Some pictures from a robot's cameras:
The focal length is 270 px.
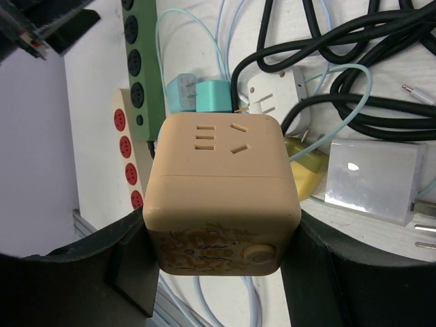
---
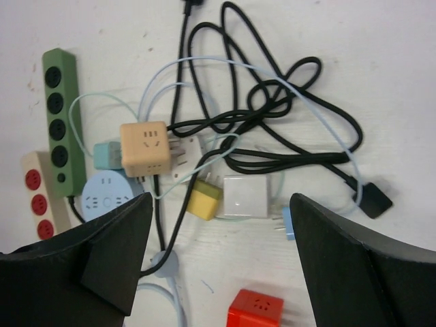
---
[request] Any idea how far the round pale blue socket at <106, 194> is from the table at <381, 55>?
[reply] 0.413 m
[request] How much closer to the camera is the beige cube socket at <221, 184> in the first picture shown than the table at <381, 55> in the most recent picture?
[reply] 0.215 m
